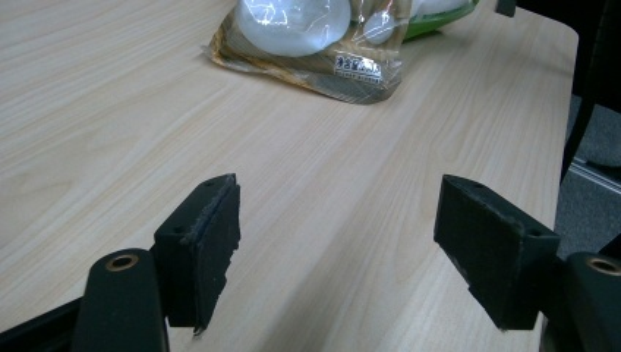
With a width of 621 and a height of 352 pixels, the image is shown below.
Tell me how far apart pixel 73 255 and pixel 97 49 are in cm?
16.7

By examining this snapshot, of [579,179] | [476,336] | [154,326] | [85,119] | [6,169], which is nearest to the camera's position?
[154,326]

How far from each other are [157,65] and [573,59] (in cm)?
38.7

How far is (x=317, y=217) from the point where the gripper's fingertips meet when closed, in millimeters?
61

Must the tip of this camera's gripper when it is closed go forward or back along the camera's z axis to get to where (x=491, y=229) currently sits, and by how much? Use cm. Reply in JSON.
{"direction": "back", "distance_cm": 3.7}

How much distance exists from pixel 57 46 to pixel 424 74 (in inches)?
11.14

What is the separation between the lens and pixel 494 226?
0.076 meters

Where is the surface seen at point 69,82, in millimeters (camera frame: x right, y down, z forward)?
(-161, -62, 210)

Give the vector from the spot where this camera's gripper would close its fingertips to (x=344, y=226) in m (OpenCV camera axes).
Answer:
(0.009, 0.020, 0.058)

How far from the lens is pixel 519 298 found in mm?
70

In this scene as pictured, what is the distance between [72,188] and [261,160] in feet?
0.328

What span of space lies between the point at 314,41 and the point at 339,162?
0.089m

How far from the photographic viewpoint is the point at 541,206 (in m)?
0.197

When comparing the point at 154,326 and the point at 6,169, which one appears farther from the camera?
the point at 6,169

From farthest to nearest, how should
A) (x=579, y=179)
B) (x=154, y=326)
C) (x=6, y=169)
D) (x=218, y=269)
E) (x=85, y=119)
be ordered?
1. (x=579, y=179)
2. (x=85, y=119)
3. (x=6, y=169)
4. (x=218, y=269)
5. (x=154, y=326)

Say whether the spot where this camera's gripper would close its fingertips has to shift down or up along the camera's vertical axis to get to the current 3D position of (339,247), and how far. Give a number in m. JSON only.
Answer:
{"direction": "down", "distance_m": 0.029}

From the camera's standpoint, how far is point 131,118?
0.652ft

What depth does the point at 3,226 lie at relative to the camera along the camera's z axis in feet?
0.489

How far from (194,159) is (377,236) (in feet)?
0.371

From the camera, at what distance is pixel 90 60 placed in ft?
0.741

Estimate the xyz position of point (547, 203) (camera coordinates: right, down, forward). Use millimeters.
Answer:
(149, 17, 199)

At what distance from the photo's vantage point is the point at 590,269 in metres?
0.062

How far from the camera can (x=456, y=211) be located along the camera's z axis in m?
0.092

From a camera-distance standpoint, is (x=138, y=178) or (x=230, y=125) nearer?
(x=138, y=178)

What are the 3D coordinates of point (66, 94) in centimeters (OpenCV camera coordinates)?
(-15.8, -5.3, 20.3)

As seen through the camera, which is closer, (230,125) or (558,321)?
(558,321)

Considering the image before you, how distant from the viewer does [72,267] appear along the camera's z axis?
142 mm
